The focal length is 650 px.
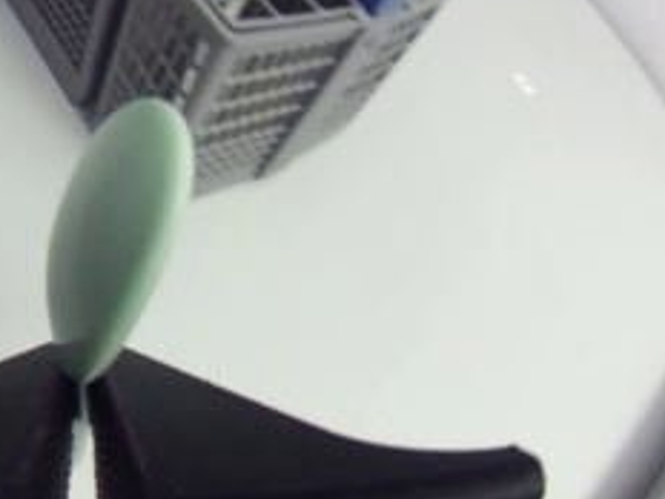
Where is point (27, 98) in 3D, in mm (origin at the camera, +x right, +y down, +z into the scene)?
(-143, -72, 279)

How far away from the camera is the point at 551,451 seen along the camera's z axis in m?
0.347

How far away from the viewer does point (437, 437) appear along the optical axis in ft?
1.024

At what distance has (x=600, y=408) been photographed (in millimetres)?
383

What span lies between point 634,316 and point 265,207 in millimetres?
298

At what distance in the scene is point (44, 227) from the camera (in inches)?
10.12

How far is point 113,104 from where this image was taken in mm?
256

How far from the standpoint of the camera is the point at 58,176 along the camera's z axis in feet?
0.884

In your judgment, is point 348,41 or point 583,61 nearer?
point 348,41

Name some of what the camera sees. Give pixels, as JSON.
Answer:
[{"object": "green spoon", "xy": [124, 230]}]

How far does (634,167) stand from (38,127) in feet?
1.609

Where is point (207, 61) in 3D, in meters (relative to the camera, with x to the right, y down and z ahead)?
(-0.038, -0.060, 0.199)

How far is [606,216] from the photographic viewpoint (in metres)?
0.476

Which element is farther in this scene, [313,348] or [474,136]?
[474,136]

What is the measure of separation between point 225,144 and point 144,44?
0.055 metres

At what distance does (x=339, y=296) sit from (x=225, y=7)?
0.160 m

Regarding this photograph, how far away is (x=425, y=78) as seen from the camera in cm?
43.6

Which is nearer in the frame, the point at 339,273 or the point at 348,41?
the point at 348,41
